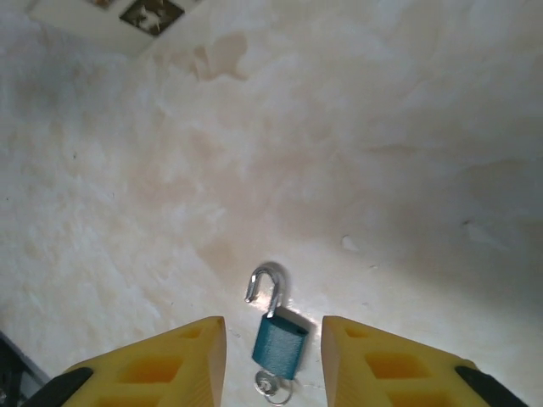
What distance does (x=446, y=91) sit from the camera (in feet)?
0.443

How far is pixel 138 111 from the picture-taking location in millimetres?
229

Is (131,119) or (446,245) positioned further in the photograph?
(131,119)

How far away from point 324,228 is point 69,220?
222mm

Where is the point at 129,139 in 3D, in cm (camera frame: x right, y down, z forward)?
(-10.0, -4.8, 23.4)

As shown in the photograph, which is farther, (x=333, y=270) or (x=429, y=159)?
(x=333, y=270)

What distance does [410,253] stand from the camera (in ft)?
0.468

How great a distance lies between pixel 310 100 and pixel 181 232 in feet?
0.364

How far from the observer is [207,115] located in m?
0.198

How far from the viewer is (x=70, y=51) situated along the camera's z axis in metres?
0.270

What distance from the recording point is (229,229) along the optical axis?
191 millimetres

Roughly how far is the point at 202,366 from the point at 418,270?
10.7 centimetres

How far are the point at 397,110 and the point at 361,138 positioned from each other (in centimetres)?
1.9

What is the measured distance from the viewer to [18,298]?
31.6 cm

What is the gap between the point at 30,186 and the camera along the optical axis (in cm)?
30.4

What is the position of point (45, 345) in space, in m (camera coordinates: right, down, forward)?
(-0.200, 0.123, 0.292)

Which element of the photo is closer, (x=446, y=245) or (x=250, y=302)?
(x=446, y=245)
